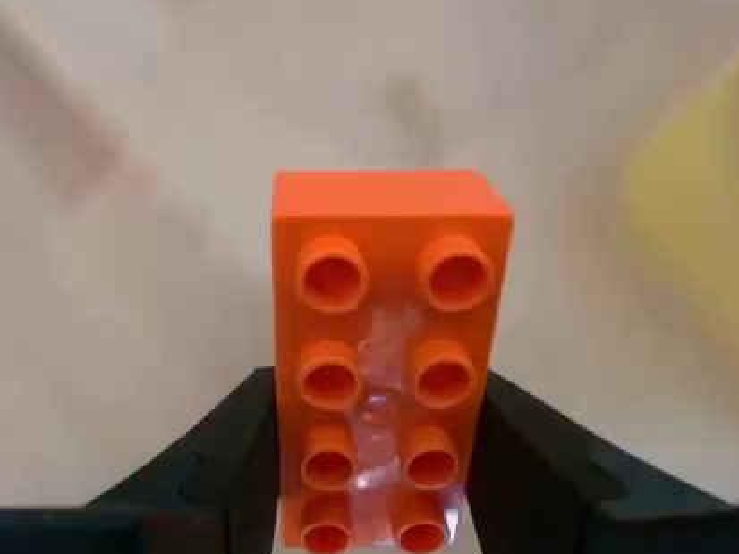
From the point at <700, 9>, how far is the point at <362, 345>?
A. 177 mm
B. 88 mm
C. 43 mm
A
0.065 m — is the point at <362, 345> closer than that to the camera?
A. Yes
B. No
B
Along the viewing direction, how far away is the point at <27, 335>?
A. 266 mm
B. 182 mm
B
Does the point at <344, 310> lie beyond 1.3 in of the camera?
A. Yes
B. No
A
